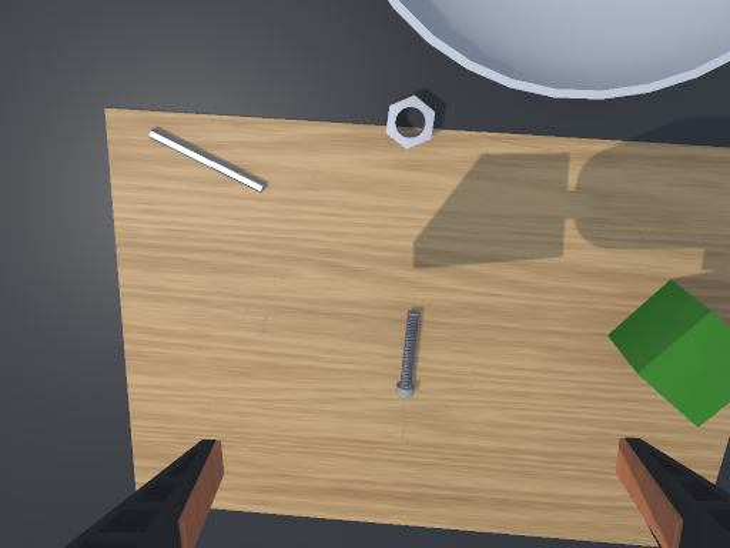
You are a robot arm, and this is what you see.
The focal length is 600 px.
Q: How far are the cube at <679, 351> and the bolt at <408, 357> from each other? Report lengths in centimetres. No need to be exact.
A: 12
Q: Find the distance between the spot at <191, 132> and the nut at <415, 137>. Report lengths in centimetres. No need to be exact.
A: 10
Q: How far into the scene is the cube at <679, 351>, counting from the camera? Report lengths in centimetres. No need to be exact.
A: 25
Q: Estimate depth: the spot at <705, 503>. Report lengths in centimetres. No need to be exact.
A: 13
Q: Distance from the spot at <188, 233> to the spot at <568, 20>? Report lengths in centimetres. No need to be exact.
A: 19
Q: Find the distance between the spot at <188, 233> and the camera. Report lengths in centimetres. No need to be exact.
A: 28
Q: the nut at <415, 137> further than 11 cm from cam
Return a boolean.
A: True
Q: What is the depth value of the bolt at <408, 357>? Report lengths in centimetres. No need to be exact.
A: 29
